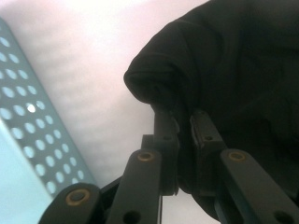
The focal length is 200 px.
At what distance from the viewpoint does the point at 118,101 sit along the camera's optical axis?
0.695ft

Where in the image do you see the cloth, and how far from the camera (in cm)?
(260, 84), 17.9 cm

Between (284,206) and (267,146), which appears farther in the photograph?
(267,146)

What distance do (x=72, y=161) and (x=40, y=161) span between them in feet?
0.17

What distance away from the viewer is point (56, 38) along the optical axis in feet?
0.66

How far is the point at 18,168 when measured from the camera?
8.64 inches

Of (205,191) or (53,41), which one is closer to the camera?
(205,191)

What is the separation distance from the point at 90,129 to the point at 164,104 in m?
0.12

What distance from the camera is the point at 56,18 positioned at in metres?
0.20

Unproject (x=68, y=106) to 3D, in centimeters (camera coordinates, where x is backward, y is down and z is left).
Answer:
(-21.2, -0.6, 8.2)

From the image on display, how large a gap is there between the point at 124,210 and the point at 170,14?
191 millimetres

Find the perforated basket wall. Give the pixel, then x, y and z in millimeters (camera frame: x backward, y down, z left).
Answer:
(18, 107), at (-150, -3, 94)

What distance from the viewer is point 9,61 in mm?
169

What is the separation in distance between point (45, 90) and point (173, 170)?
0.582 feet

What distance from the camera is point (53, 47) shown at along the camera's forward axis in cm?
20.1

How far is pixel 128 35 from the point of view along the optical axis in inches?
7.86

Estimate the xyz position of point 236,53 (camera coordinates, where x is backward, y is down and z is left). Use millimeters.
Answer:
(-172, -51, -76)

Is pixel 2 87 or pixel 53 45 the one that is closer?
pixel 2 87

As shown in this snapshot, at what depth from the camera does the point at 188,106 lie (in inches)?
4.78
